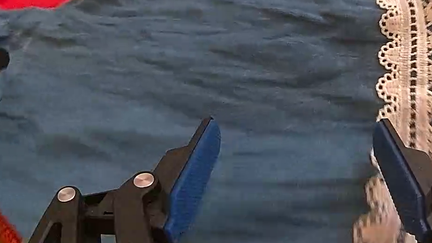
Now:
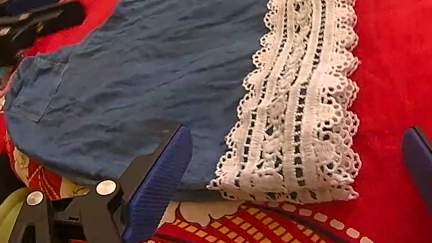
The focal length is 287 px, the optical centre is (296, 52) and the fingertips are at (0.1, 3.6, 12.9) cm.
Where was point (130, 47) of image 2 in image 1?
[122, 67]
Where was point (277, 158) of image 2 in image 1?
out of view
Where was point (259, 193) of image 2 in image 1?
out of view
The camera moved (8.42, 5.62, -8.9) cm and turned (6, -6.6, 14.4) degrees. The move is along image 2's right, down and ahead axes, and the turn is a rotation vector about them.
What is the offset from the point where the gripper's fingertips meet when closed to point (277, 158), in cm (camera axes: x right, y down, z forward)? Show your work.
Same point in image 1: out of view, so can't triangulate
Depth ≈ 11.6 cm
Right of the camera ≈ -0.8 cm
Down from the camera ≈ 4.5 cm
Offset = (right, down, depth) − fingertips = (-0.8, 4.5, 11.6) − (0.1, 3.6, 12.9) = (-0.9, 0.9, -1.3) cm
Between the fingers? yes
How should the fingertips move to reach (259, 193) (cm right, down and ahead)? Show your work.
Same point in image 1: out of view, so can't triangulate
Depth ≈ 12.0 cm
Right of the camera ≈ -1.7 cm
Down from the camera ≈ 6.5 cm
Offset = (right, down, depth) − fingertips = (-1.7, 6.5, 12.0) − (0.1, 3.6, 12.9) = (-1.8, 2.9, -0.9) cm
Between the fingers? no
